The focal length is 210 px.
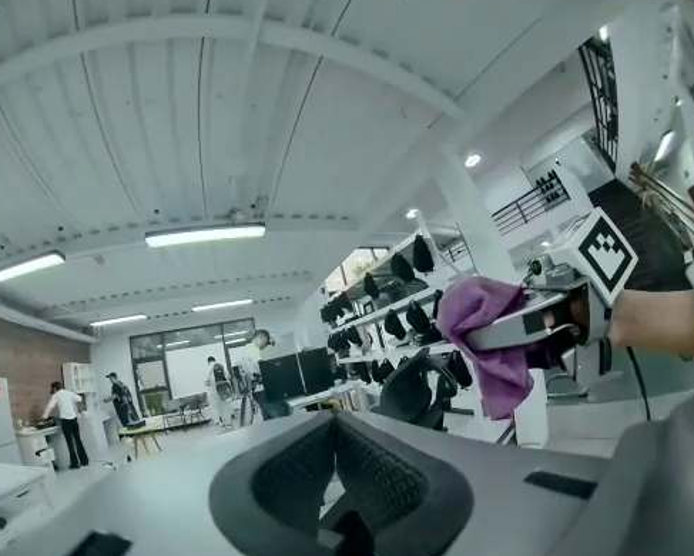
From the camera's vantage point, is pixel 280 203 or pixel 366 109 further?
pixel 280 203

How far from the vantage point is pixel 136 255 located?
6.940ft

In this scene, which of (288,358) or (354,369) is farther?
(354,369)

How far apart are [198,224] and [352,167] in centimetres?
182.0

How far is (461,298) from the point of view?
0.192 metres

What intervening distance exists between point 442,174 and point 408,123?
0.576 meters

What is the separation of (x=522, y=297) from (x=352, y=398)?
8.271 feet

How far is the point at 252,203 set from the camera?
2229 mm

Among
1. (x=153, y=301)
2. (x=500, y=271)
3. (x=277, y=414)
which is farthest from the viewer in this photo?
(x=153, y=301)

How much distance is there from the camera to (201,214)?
2.076 metres

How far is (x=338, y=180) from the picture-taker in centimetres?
233.3

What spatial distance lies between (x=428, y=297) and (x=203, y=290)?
372.2 cm

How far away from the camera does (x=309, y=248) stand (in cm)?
358.9

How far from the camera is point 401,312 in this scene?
73.06 inches

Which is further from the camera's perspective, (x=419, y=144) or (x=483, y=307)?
(x=419, y=144)

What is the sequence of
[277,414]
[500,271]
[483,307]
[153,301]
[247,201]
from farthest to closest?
[153,301]
[247,201]
[277,414]
[500,271]
[483,307]

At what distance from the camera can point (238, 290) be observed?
12.338 ft

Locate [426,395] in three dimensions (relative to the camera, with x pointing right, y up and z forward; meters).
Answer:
(0.229, -0.325, 0.536)

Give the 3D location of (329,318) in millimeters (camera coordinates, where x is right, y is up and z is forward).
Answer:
(-225, -539, 2812)

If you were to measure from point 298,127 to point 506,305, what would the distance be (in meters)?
1.987

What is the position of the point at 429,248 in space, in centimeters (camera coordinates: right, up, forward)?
(59.4, 21.7, 152.0)

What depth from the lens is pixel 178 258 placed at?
258.0 centimetres

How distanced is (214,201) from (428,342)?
2466mm
